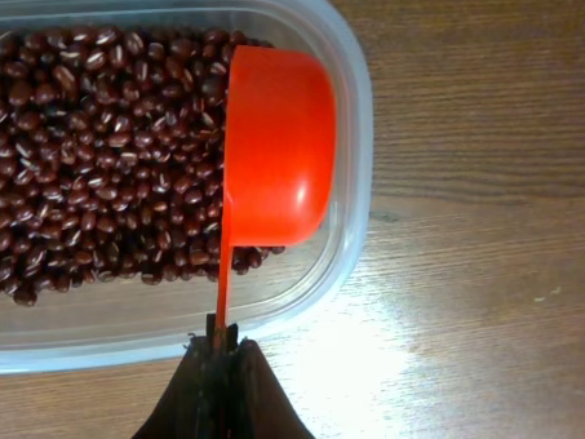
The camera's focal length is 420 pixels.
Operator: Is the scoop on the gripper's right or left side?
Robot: right
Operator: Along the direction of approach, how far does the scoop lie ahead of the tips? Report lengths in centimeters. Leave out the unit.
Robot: 2.4
